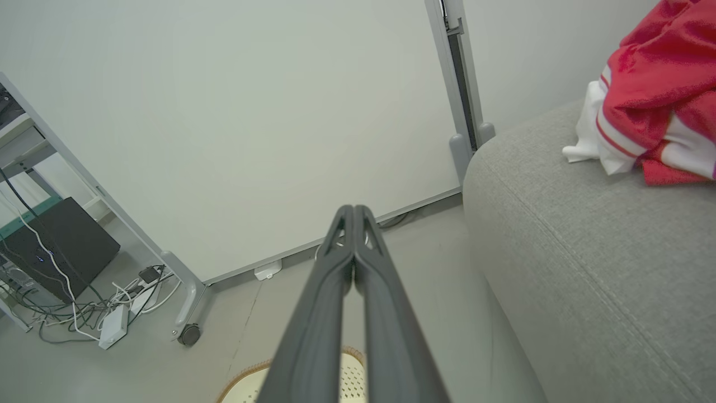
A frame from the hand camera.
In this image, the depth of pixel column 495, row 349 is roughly 0.502 m.
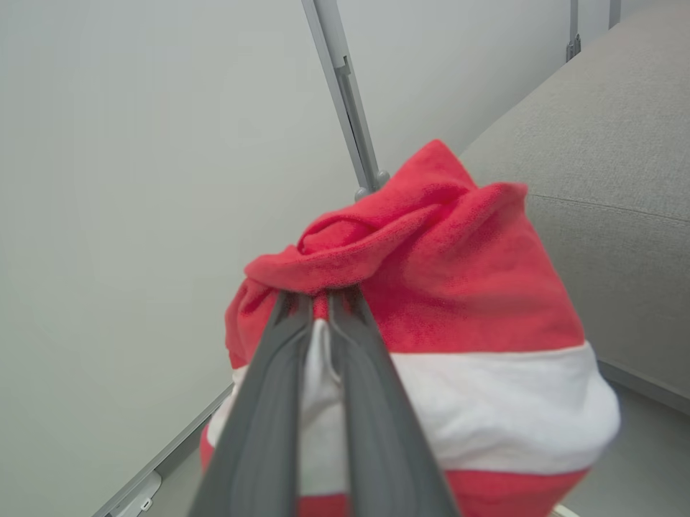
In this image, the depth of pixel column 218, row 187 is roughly 0.568 m.
